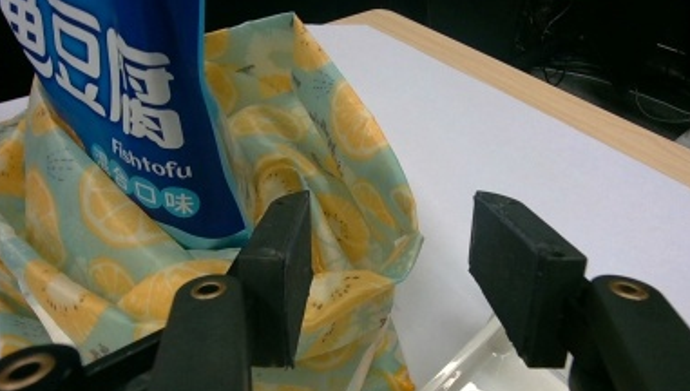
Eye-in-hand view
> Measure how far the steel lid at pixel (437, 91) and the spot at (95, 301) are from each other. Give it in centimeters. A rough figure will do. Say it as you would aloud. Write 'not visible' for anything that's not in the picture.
not visible
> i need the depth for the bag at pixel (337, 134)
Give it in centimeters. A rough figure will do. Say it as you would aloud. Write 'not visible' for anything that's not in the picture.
Twenty centimetres
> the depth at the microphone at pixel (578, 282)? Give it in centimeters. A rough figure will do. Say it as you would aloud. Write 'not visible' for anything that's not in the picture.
not visible
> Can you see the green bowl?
No
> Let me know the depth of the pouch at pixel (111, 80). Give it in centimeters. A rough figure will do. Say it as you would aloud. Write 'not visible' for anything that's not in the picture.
Fourteen centimetres
